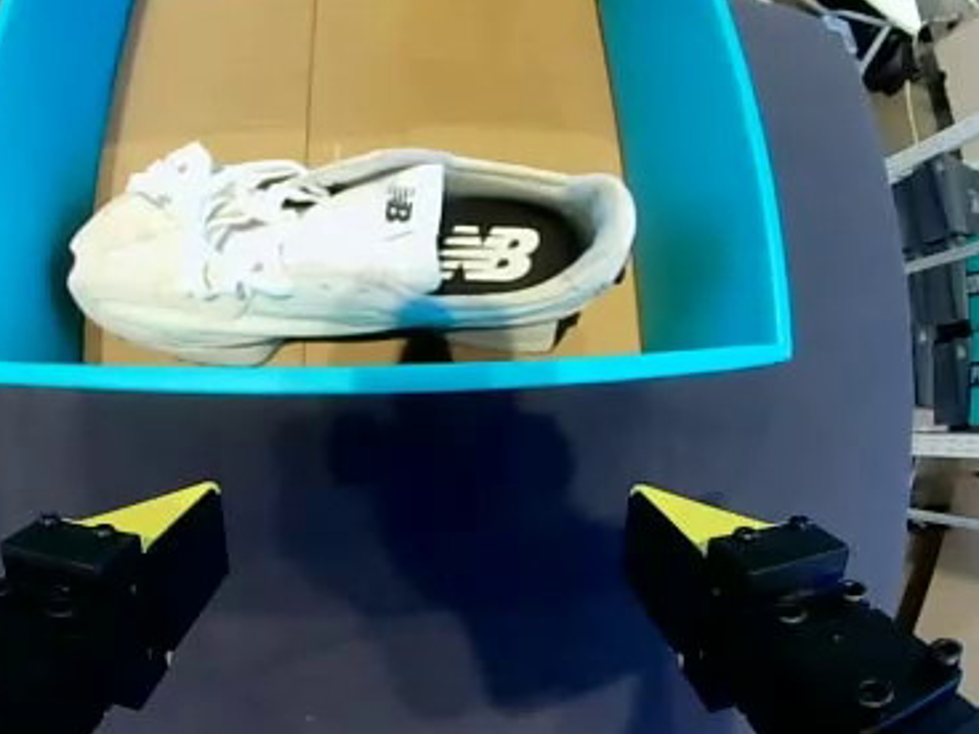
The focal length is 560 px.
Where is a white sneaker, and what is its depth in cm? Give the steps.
Location: (211, 261)
Edges: (349, 337), (353, 161)
Size in the image = sqrt((353 - 349)^2 + (337 - 161)^2) = 176 px
Real size ≈ 7.6 cm
Distance from the camera = focal length * real size / size in the image = 560 * 7.6 / 176 = 24.2 cm
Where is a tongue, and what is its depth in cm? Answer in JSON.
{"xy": [371, 230], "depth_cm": 21.7}
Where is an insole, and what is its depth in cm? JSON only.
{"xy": [501, 248], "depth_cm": 28.8}
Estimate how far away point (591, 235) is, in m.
0.251
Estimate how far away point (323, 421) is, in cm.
31.8
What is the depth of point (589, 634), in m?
0.313
